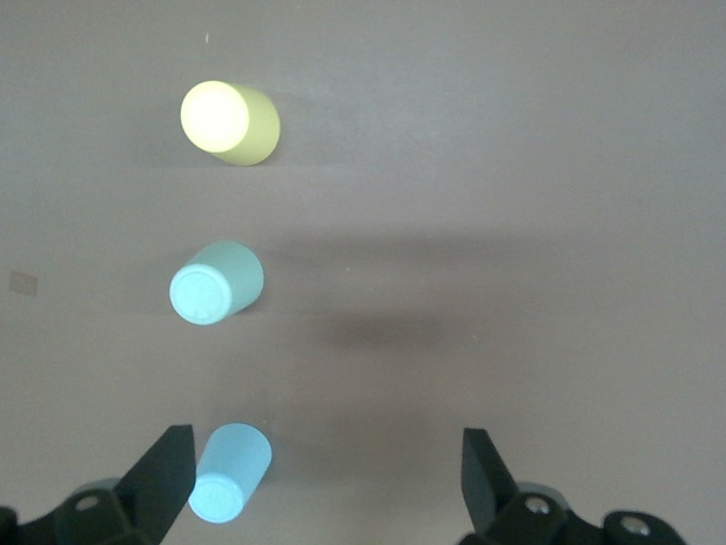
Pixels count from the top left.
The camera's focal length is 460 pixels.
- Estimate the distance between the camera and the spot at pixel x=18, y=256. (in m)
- 0.485 m.
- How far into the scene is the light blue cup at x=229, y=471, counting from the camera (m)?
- 0.455 m.
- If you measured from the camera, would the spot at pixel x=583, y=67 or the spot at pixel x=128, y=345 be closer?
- The spot at pixel x=583, y=67.
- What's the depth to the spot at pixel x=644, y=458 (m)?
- 0.517 m.
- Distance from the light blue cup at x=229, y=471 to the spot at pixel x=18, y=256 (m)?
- 0.323 m.
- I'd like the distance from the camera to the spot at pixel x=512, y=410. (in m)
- 0.508 m.
